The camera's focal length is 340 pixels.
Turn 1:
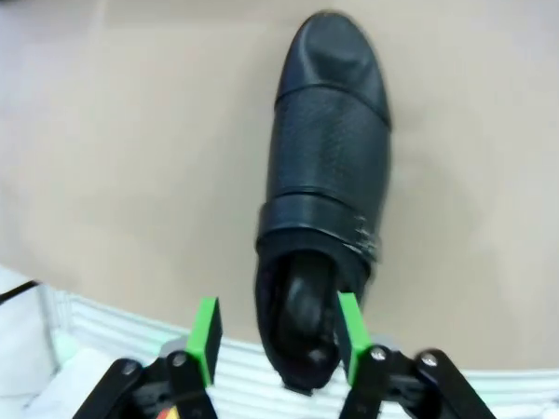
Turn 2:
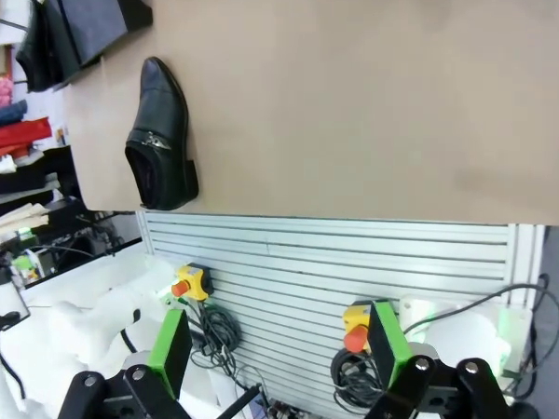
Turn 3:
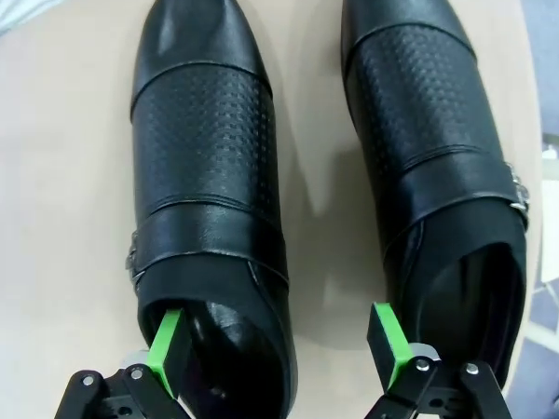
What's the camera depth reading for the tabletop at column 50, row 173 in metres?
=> approx. 0.216 meters
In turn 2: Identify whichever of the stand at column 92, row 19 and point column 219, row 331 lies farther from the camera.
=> point column 219, row 331
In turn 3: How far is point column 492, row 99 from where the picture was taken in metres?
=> approx. 0.189 meters
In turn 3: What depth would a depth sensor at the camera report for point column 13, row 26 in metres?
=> approx. 0.189 meters
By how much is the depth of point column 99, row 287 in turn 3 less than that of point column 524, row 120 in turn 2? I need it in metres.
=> 0.043 meters
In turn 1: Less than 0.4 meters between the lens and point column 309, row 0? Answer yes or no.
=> yes
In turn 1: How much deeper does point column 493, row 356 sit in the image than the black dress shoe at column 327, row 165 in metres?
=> approx. 0.071 meters
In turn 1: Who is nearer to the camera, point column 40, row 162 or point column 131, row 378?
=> point column 131, row 378
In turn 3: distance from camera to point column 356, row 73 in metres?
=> approx. 0.162 meters
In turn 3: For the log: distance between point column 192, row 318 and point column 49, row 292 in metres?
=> approx. 0.201 meters
